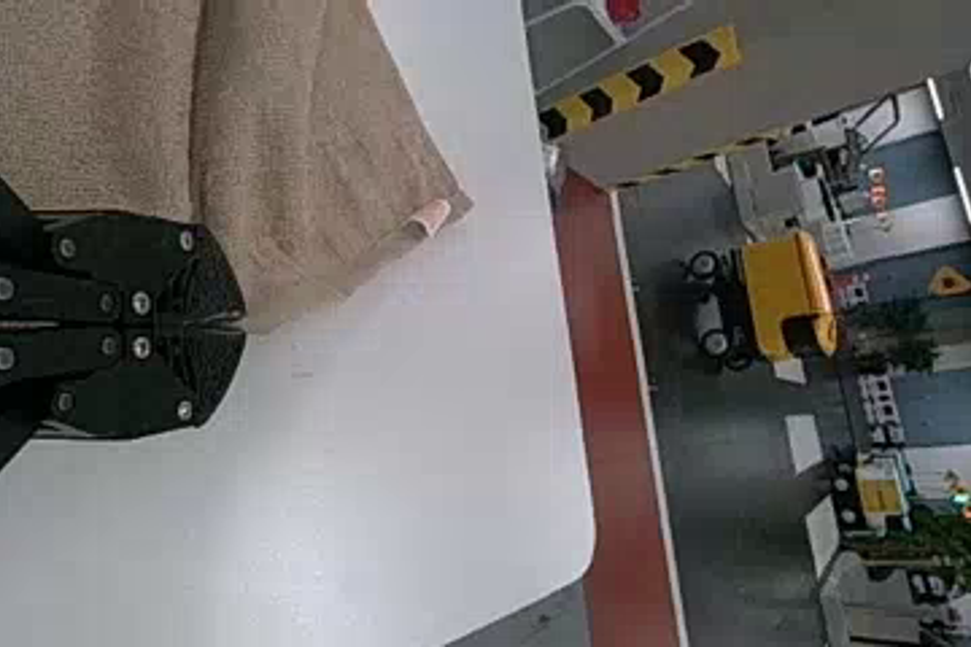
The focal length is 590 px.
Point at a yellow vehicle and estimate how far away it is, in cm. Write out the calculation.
Pixel: (761, 316)
Opposite edges: (750, 245), (773, 358)
Span in pixels = sqrt((773 - 750)^2 + (358 - 245)^2) = 115 px
Actual span: about 72.2 cm
Distance from the camera = focal length * actual span / span in pixels = 590 * 72.2 / 115 = 370.4 cm
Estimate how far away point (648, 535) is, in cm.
257.6
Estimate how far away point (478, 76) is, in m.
0.45
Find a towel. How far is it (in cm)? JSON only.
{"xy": [219, 114], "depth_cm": 24.4}
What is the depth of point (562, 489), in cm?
41.9
